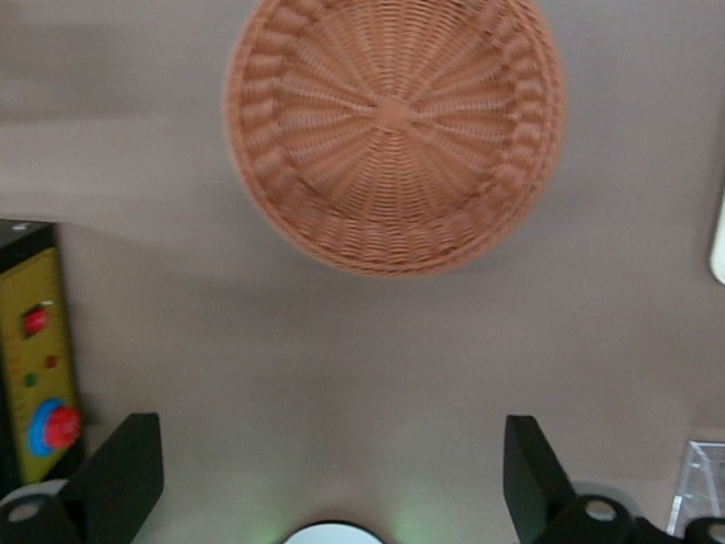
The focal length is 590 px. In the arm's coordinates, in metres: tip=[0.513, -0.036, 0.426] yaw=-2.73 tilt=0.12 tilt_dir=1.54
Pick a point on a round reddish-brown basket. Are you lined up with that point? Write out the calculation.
Round reddish-brown basket: at (395, 85)
Spot straight below the gripper: (387, 174)
Offset right in the picture: about 0.008 m
Offset up in the picture: about 0.083 m
Picture right, in the arm's axes = (cos(yaw), sin(yaw)) = (cos(-2.73), sin(-2.73)) = (-0.916, -0.400)
Picture up, in the arm's axes = (-sin(yaw), cos(yaw)) = (0.400, -0.916)
Move = offset right * picture right + offset up * picture up = 0.008 * (-0.916, -0.400) + 0.083 * (0.400, -0.916) = (0.026, -0.079) m
Goal = tip + move = (0.513, -0.036) + (0.026, -0.079) = (0.539, -0.115) m
Length of the move = sqrt(0.026^2 + (-0.079)^2) = 0.083 m
Lined up (within 0.02 m)? 0.083 >= 0.02, so no
